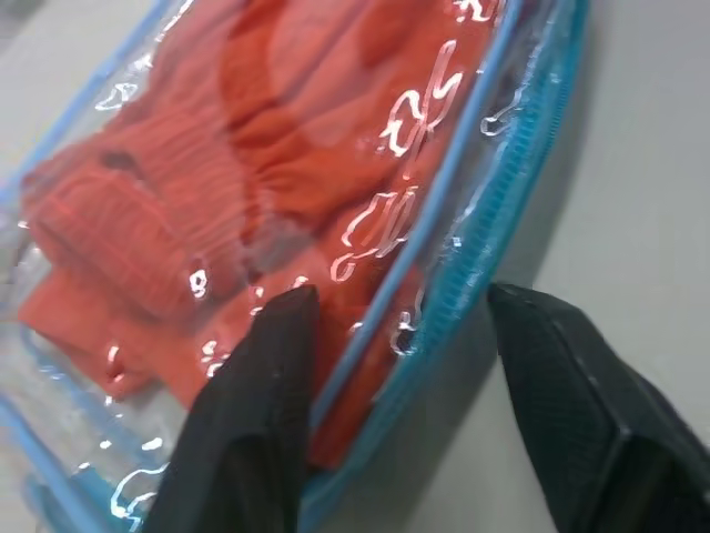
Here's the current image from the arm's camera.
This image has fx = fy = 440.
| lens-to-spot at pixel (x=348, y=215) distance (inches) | 4 |
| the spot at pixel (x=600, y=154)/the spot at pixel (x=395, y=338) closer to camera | spot at pixel (x=395, y=338) |
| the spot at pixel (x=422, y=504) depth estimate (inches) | 4 |
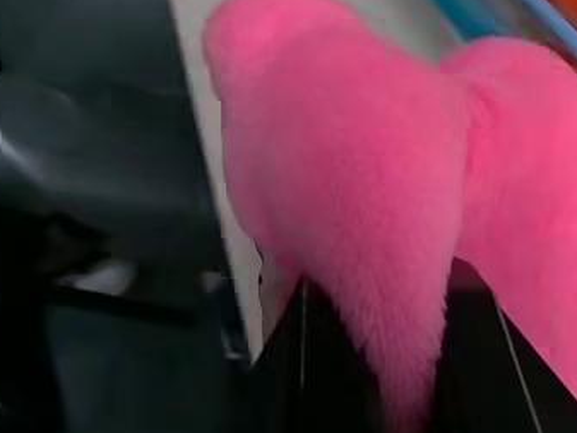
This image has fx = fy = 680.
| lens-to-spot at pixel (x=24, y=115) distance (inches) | 18 |
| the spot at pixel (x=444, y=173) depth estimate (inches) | 3 |
